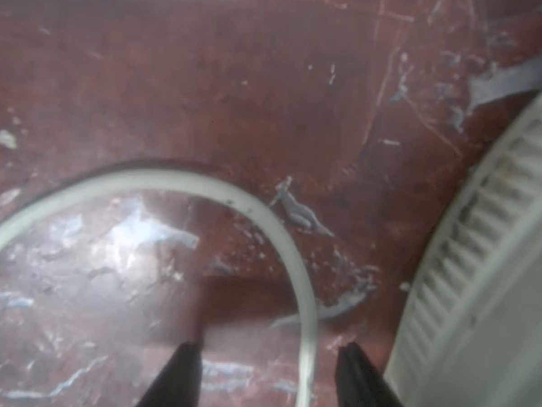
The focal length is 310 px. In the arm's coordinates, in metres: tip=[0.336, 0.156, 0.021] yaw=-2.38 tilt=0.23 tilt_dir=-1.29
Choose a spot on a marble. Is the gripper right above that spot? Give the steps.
Marble: at (273, 50)
Going straight down, the gripper lands at: (266, 336)
Error right in the picture ≈ 0.001 m
Error up in the picture ≈ 0.083 m
Picture right, in the arm's axes = (cos(yaw), sin(yaw)) = (cos(-2.38), sin(-2.38)) = (-0.724, -0.690)
Picture up, in the arm's axes = (-sin(yaw), cos(yaw)) = (0.690, -0.724)
Move = error right * picture right + error up * picture up = 0.001 * (-0.724, -0.690) + 0.083 * (0.690, -0.724) = (0.057, -0.061) m
New position = tip + move = (0.336, 0.156) + (0.057, -0.061) = (0.393, 0.095) m
Distance to move = sqrt(0.057^2 + (-0.061)^2) = 0.083 m
Lined up (within 0.02 m)? 0.083 >= 0.02, so no
